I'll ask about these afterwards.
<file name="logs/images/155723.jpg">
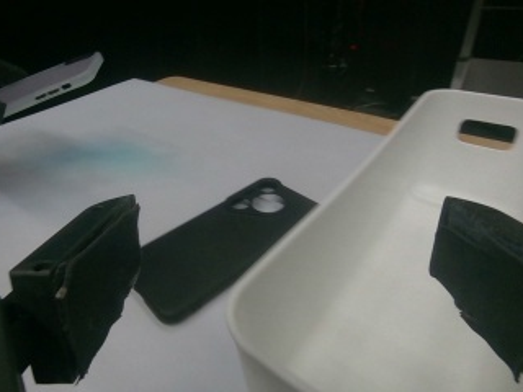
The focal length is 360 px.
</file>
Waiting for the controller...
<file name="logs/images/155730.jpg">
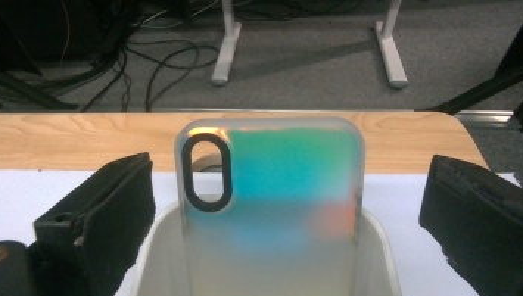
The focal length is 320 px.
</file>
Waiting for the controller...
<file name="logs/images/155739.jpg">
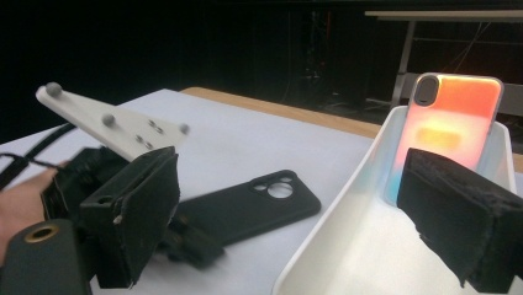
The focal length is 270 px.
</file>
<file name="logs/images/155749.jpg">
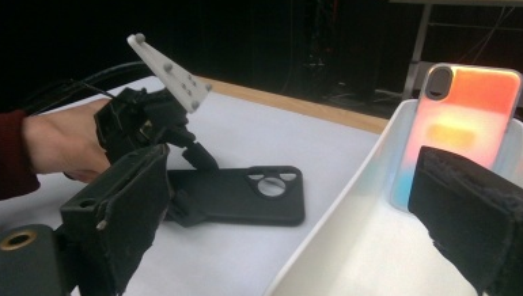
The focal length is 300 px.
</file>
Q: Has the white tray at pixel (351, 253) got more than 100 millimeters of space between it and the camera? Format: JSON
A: {"answer": true}
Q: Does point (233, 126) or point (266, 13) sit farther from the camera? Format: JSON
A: {"answer": "point (266, 13)"}
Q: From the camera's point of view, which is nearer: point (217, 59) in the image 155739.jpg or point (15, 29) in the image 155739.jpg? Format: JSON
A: {"answer": "point (15, 29) in the image 155739.jpg"}
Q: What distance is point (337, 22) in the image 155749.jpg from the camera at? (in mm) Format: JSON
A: {"answer_mm": 1956}
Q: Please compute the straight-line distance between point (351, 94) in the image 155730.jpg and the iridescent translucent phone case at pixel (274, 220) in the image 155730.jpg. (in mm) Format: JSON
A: {"answer_mm": 1282}
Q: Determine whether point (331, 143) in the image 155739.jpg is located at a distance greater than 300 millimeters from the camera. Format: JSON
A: {"answer": true}
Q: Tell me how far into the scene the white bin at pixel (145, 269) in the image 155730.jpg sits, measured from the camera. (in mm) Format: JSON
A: {"answer_mm": 117}
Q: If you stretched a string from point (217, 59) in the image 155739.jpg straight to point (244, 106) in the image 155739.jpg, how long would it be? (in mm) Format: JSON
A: {"answer_mm": 1103}
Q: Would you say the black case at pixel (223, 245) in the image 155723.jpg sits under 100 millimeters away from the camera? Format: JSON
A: {"answer": false}
